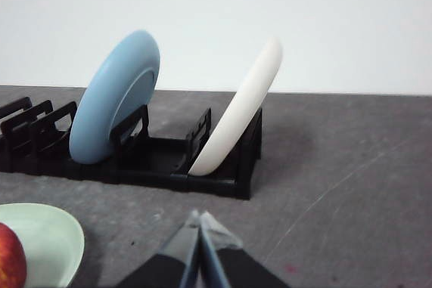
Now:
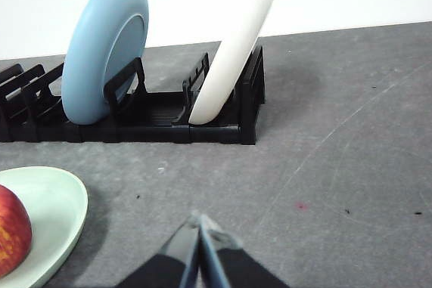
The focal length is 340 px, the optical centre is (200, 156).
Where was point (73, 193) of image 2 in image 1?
[70, 234]
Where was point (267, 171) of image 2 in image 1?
[259, 229]
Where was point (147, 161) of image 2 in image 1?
[143, 206]
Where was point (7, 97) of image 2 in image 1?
[13, 129]
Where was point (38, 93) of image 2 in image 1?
[44, 128]
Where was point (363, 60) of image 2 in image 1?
[354, 127]
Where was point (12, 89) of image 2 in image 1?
[19, 122]
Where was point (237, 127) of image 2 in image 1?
[234, 181]
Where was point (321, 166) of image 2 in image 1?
[311, 230]
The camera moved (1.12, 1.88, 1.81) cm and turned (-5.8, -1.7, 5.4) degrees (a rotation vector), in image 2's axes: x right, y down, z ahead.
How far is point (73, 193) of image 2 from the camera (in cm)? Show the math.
Same point in image 1: (70, 234)
Lens distortion: small
Corrected for the turn = (70, 234) rotated by (5.8, 1.7, -5.4) degrees = (90, 209)
Parallax in x = 90 - 73 = 17 px
Pixels from centre = 90 - 200 = -110 px
Depth = (focal length * move right - pixels from centre * move ahead) / parallax = (340 * 1.12 - (-110) * 1.81) / 17 = (380.8 - (-199.1)) / 17 = 579.9 / 17 = 34.1 cm
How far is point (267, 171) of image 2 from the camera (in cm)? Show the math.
Same point in image 1: (259, 229)
Lens distortion: small
Corrected for the turn = (259, 229) rotated by (5.8, 1.7, -5.4) degrees = (273, 188)
Parallax in y = 188 - 171 = 17 px
Pixels from centre = 188 - 156 = 32 px
Depth = (focal length * move down - pixels from centre * move ahead) / parallax = (340 * 1.88 - 32 * 1.81) / 17 = (639.2 - 57.92) / 17 = 581.28 / 17 = 34.2 cm
